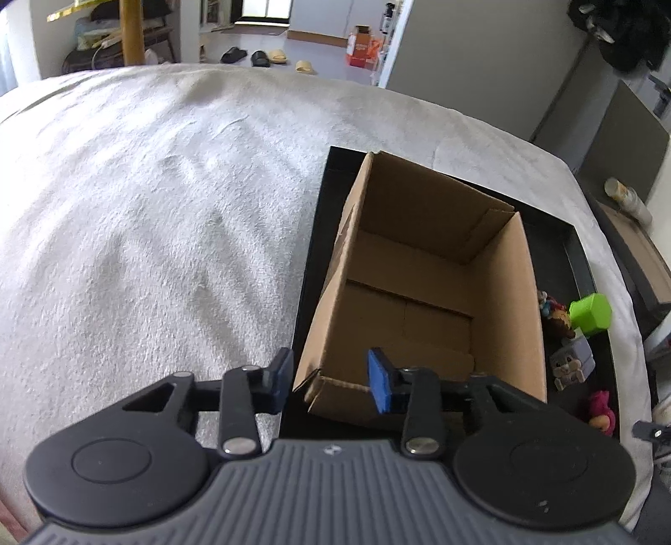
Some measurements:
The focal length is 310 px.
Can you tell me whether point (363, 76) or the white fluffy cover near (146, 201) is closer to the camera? In this photo, of point (363, 76) and the white fluffy cover near (146, 201), the one closer to the camera is the white fluffy cover near (146, 201).
